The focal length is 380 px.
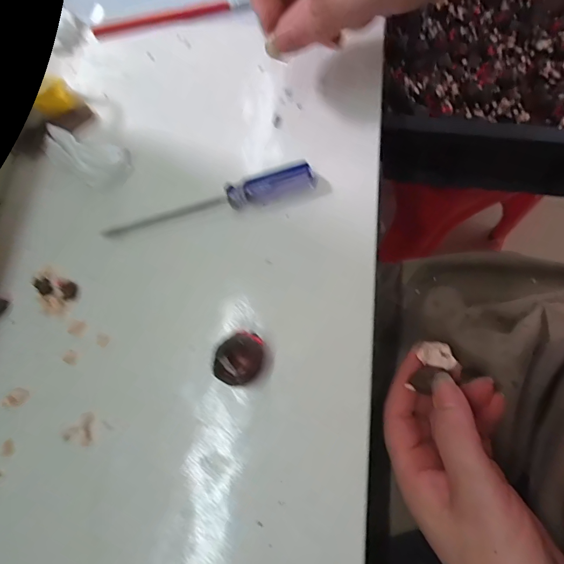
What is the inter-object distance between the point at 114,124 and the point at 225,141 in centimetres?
7.7

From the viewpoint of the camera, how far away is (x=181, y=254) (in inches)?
8.84

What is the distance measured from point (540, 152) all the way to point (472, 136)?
0.279 ft

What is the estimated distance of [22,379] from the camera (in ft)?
0.688

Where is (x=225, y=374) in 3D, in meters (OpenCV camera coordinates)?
(-0.028, 0.046, 0.190)

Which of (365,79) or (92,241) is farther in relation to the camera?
(365,79)

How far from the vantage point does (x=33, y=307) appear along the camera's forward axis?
0.717ft

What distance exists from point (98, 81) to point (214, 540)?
29.2 cm

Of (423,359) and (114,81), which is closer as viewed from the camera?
(423,359)

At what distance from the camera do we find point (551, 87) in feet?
1.800

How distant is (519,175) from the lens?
50.4 centimetres

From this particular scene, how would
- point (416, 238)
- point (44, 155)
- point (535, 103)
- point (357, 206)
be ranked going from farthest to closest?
point (416, 238) → point (535, 103) → point (44, 155) → point (357, 206)

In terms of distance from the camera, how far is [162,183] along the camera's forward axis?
0.236 m

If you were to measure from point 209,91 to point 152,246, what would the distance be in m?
0.116

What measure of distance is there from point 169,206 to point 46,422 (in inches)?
5.36

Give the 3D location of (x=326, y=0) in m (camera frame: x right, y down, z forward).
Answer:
(0.021, -0.136, 0.184)

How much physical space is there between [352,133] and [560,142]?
1.105ft

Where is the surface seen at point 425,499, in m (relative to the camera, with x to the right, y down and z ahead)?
(0.078, 0.117, 0.205)

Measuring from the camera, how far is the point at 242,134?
24.6 centimetres

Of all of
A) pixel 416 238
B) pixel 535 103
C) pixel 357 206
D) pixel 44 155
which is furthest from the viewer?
pixel 416 238

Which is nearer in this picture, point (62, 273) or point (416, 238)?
point (62, 273)

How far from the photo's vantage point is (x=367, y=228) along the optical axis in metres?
0.218

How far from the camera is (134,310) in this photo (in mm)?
216
